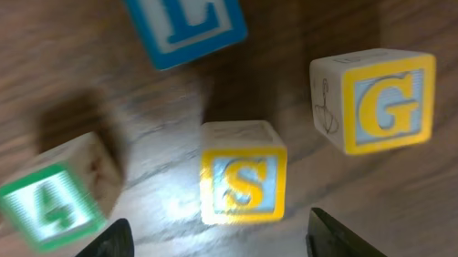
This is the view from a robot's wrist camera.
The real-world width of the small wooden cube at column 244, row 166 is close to 0.030 m.
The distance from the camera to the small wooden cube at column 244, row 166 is 0.102 m.
